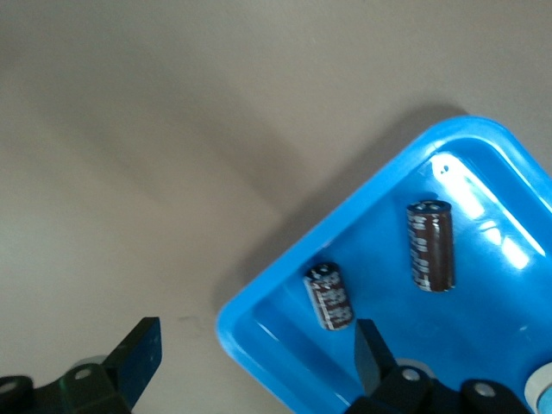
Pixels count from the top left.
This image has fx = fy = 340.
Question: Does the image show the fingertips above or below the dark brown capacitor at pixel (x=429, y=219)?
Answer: below

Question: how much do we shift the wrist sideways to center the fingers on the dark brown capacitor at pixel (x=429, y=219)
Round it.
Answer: 11 cm right

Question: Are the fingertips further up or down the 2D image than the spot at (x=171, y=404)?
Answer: up

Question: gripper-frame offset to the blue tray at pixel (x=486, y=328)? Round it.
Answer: 18 cm right, 4 cm down, 10 cm forward

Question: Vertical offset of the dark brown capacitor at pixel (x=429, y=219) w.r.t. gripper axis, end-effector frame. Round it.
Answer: 5 cm up

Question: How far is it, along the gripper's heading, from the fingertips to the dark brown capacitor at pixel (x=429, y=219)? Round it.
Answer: 6 cm

